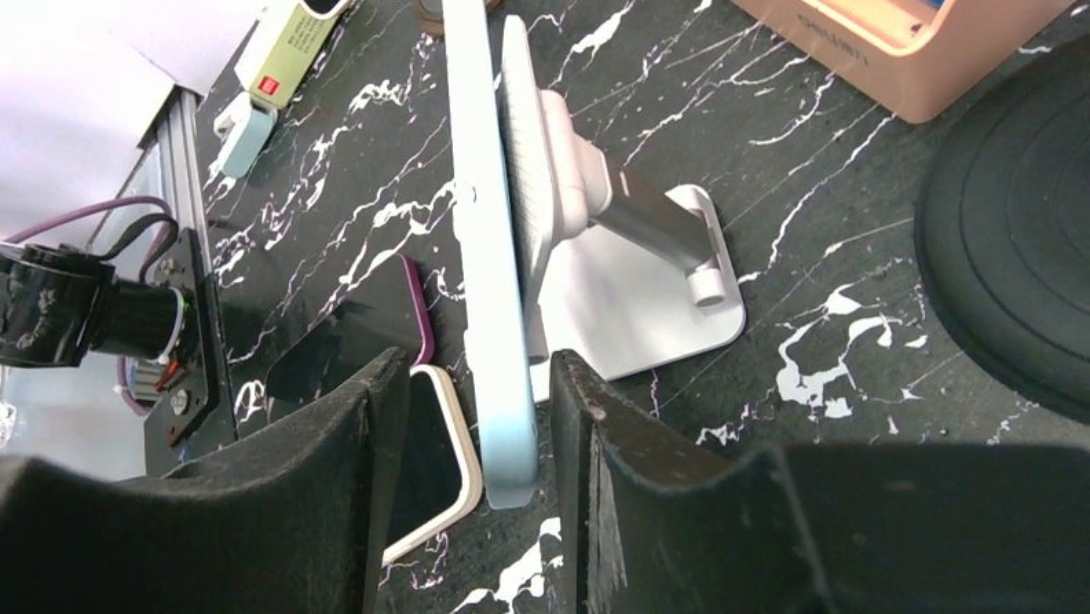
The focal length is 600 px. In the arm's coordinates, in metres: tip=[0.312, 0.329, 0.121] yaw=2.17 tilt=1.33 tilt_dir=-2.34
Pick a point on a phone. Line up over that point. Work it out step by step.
Phone: pixel (439, 482)
Where the gripper would land: (658, 415)
Gap right in the picture ≈ -0.104 m
Gap up in the picture ≈ -0.020 m
Picture right, in the arm's axes = (cos(yaw), sin(yaw)) = (cos(2.17), sin(2.17)) = (-0.564, 0.826)
Picture up, in the arm's axes = (-sin(yaw), cos(yaw)) = (-0.826, -0.564)
Move = gap right × picture right + gap up × picture up = -0.104 × (-0.564, 0.826) + (-0.020) × (-0.826, -0.564) = (0.075, -0.075) m
Target = tip + move = (0.312, 0.329) + (0.075, -0.075) = (0.387, 0.254) m
Distance to move = √(0.075² + (-0.075)²) = 0.106 m
Already lined up (within 0.02 m)? 0.106 ≥ 0.02, so no
